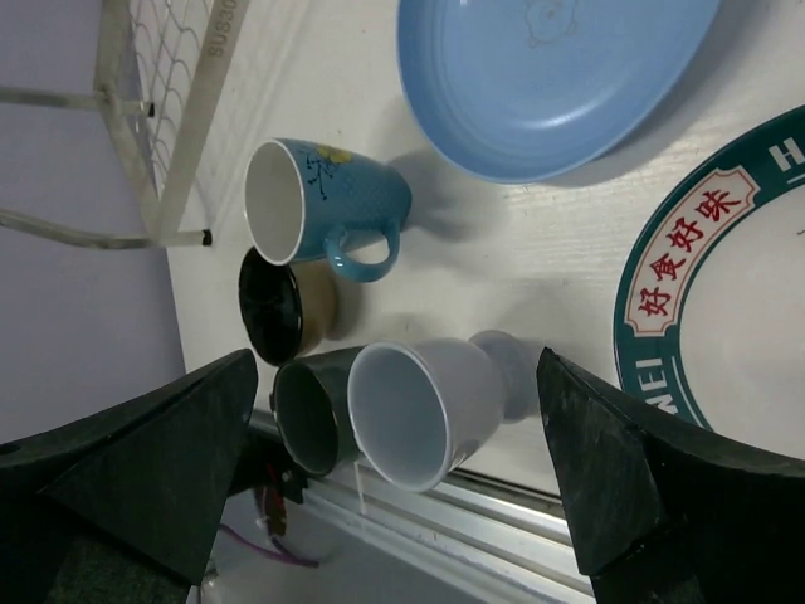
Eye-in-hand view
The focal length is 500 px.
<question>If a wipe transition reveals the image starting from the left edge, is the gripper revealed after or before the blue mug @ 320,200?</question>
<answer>after</answer>
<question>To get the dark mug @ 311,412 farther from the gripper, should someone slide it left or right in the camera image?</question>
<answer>left</answer>
